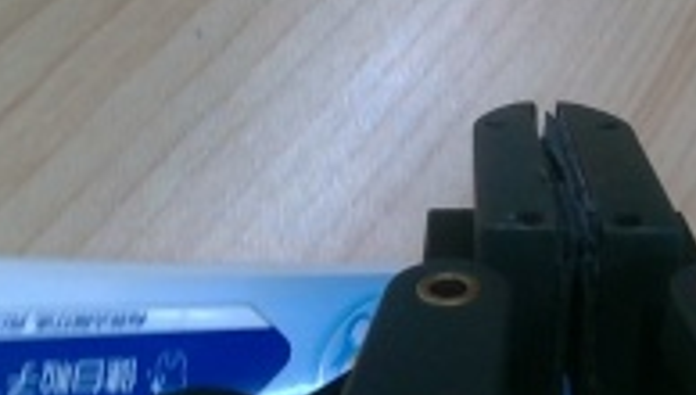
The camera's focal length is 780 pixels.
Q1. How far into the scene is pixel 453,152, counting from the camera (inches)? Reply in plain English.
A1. That's 6 inches.

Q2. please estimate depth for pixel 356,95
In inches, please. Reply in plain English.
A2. The camera is 6 inches from pixel 356,95.

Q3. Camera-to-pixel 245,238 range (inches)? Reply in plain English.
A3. That's 5 inches.

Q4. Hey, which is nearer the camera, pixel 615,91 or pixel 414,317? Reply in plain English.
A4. Pixel 414,317 is nearer the lens.

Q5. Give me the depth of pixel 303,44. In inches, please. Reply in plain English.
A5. Around 6 inches.

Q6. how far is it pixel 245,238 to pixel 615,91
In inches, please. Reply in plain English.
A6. It comes to 3 inches.

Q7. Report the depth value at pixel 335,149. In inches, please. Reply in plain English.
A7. 6 inches.

